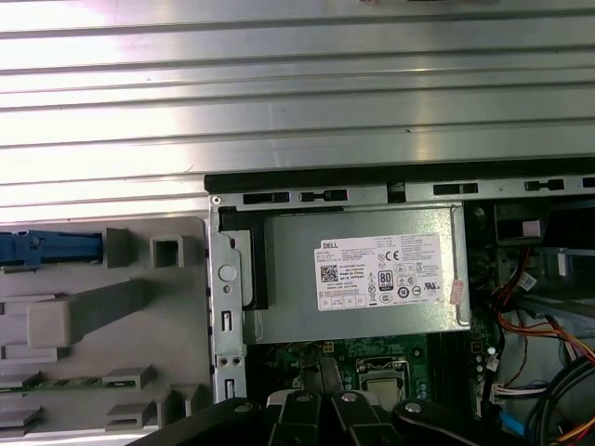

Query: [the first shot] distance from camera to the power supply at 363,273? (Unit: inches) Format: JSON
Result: {"estimate_in": 8.7}
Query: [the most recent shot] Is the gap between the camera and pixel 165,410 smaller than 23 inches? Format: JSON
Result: {"estimate": true}
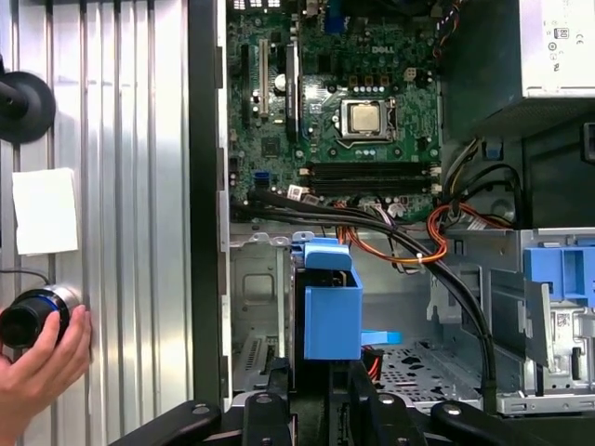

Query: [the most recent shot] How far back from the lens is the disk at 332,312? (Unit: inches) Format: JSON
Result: {"estimate_in": 4.8}
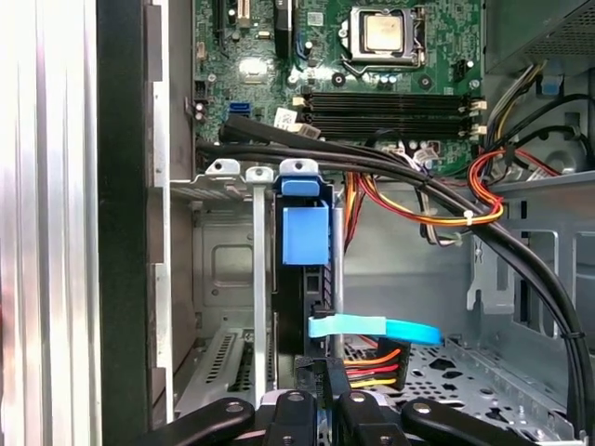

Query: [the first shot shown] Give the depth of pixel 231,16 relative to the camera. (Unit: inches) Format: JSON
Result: {"estimate_in": 15.2}
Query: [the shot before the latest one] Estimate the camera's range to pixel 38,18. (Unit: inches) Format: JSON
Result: {"estimate_in": 17.1}
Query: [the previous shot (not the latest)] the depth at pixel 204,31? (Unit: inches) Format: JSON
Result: {"estimate_in": 10.5}
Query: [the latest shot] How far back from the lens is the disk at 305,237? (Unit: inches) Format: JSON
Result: {"estimate_in": 6.6}
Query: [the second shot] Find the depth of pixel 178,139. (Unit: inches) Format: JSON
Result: {"estimate_in": 17.2}
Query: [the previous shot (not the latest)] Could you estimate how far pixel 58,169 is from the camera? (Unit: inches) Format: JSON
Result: {"estimate_in": 16.9}
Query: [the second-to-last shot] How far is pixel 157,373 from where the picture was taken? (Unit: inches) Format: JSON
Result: {"estimate_in": 17.1}
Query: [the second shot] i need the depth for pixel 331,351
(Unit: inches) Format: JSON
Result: {"estimate_in": 4.8}
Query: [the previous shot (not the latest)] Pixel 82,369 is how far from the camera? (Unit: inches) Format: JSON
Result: {"estimate_in": 16.5}
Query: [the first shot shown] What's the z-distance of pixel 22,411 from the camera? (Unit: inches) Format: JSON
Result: {"estimate_in": 14.0}
